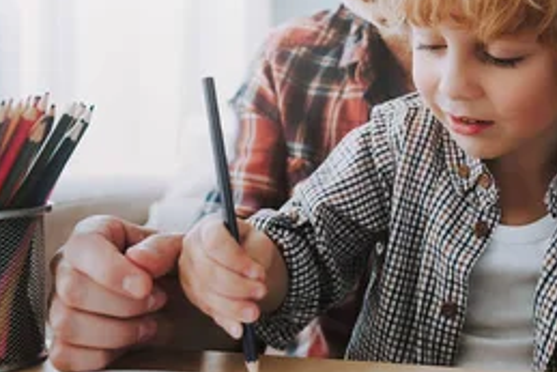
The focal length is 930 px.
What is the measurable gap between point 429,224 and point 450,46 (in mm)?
169

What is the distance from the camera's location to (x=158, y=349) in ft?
2.26

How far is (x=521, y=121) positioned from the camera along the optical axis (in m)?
0.71

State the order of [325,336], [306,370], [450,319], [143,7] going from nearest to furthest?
[306,370] → [450,319] → [325,336] → [143,7]

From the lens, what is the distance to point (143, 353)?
0.68 meters

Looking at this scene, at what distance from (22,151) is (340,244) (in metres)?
0.28

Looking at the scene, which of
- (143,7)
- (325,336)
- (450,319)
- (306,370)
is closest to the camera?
(306,370)

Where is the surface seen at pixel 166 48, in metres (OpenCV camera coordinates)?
(-0.32, -0.40, 2.77)

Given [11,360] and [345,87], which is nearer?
[11,360]

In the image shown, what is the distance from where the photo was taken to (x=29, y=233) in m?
0.65

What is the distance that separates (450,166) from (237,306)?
0.87 feet

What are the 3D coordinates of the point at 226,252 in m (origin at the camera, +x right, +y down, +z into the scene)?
(-0.03, 0.04, 0.63)

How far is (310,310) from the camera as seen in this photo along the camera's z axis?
76 centimetres

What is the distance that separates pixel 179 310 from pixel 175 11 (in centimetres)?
211

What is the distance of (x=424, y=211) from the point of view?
0.80 m

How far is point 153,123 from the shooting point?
110 inches

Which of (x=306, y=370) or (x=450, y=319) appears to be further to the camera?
(x=450, y=319)

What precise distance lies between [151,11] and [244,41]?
31cm

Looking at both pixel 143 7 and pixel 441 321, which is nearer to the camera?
pixel 441 321

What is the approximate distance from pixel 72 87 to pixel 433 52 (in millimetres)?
1771

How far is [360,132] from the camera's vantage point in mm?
830

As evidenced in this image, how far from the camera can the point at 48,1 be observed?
229 centimetres

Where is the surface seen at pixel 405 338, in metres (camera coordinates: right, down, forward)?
(0.11, 0.13, 0.79)
